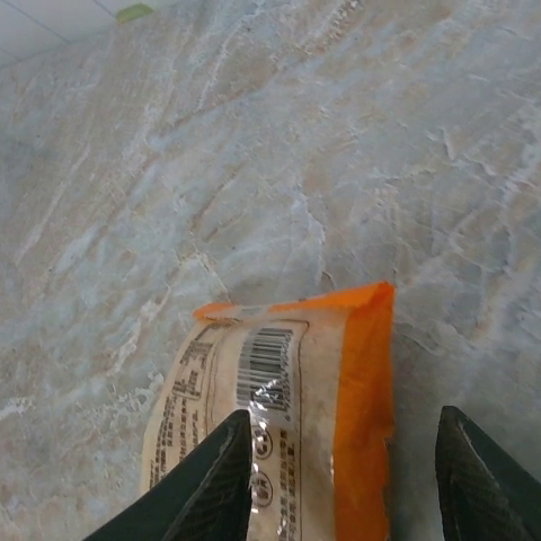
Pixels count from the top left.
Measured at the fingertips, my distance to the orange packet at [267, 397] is 2 cm.
